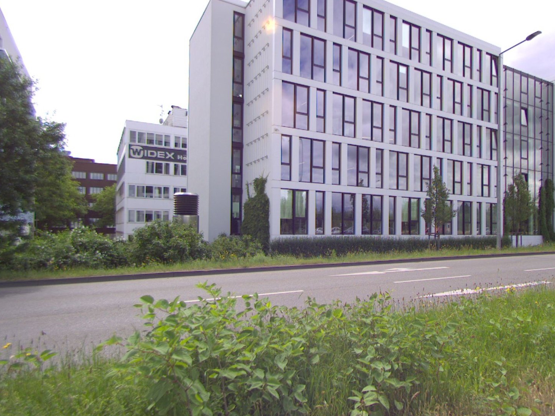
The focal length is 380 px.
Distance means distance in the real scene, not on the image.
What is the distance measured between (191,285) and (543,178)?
46.4m

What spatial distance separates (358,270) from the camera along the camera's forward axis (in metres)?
11.2

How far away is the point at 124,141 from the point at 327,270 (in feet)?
165

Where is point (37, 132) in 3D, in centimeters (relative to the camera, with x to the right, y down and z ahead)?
(-624, -190, 1061)

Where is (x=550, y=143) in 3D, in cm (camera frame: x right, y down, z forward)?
(3230, -743, 4169)

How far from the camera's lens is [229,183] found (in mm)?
30056

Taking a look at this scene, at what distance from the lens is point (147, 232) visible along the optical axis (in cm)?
1743

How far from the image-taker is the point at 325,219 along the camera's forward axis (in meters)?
26.7

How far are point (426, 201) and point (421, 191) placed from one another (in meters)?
5.51

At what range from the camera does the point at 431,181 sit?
84.0 feet

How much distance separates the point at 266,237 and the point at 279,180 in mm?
3725

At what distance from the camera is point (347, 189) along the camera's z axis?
27.6 metres

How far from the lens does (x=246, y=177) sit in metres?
29.3

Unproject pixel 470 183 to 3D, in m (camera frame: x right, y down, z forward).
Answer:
(18.06, -2.20, 33.54)

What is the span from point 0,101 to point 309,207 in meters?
18.5

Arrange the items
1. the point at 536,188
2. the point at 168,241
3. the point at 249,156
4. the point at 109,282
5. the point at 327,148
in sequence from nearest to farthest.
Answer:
the point at 109,282
the point at 168,241
the point at 327,148
the point at 249,156
the point at 536,188

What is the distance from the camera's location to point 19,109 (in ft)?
34.7

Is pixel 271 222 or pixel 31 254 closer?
pixel 31 254

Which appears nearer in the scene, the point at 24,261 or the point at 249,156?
the point at 24,261

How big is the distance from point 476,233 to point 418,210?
7863 millimetres

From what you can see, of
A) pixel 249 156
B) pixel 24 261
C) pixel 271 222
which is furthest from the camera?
pixel 249 156

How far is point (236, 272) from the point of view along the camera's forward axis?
10.9 m

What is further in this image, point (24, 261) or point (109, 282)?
point (24, 261)
